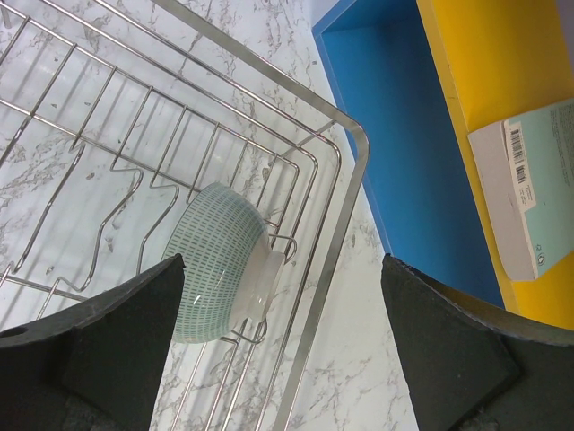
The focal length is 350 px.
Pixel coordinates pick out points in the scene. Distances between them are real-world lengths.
need distance point (x=130, y=340) to point (x=234, y=273)
About 4.1 inches.
From this vantage point, how far off is point (x=314, y=31)?
About 15.2 inches.
Is point (x=234, y=273) nearer than 20 inches to the camera or not? (Y/N)
Y.
Along the viewing direction, how far away is point (x=383, y=316)?
About 16.3 inches.
Is it point (x=475, y=139) or point (x=130, y=340) that's closer to the camera?
Point (x=130, y=340).
camera-to-point (x=526, y=17) minus camera-to-point (x=92, y=343)?
About 9.9 inches.
I need the actual distance from point (x=92, y=343) to point (x=314, y=31), not the on-screen one.
About 15.5 inches.
Give the 3D distance separating point (x=383, y=316) and point (x=526, y=17).
About 13.3 inches.
